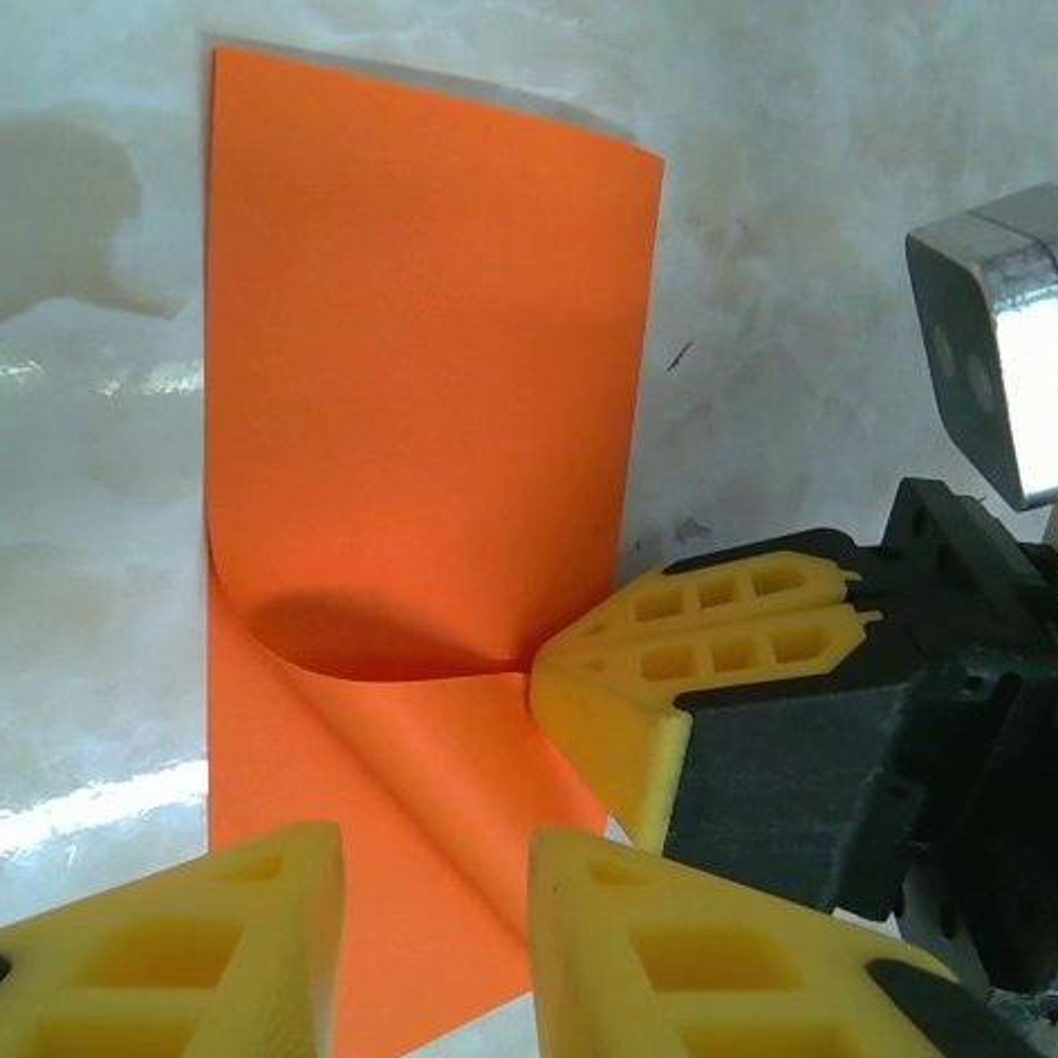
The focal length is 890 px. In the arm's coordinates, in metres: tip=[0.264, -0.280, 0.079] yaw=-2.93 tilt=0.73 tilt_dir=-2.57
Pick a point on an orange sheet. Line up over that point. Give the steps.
Orange sheet: pixel (429, 258)
Going straight down, the gripper lands at: (180, 688)
Error right in the picture ≈ 0.049 m
Error up in the picture ≈ 0.069 m
Picture right, in the arm's axes = (cos(yaw), sin(yaw)) = (cos(-2.93), sin(-2.93)) = (-0.978, -0.210)
Picture up, in the arm's axes = (-sin(yaw), cos(yaw)) = (0.210, -0.978)
Move = error right × picture right + error up × picture up = 0.049 × (-0.978, -0.210) + 0.069 × (0.210, -0.978) = (-0.033, -0.078) m
Goal = tip + move = (0.264, -0.280) + (-0.033, -0.078) = (0.231, -0.358) m
Length of the move = √((-0.033)² + (-0.078)²) = 0.085 m
Lined up to begin with (within 0.02 m)? 0.085 ≥ 0.02, so no
